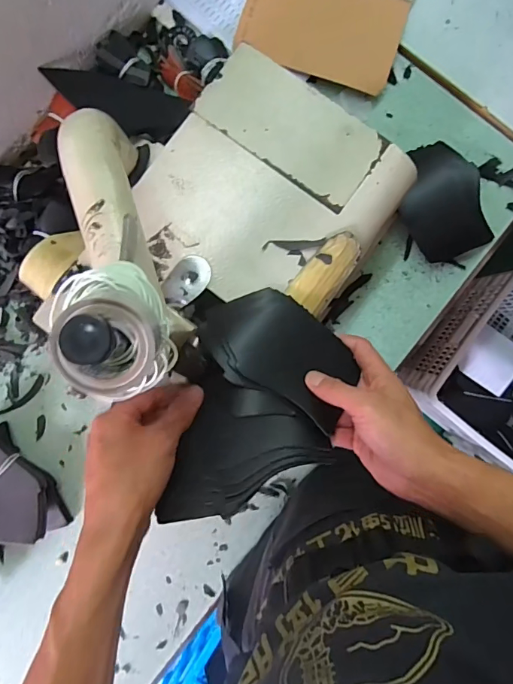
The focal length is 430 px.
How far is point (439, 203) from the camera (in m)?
0.530
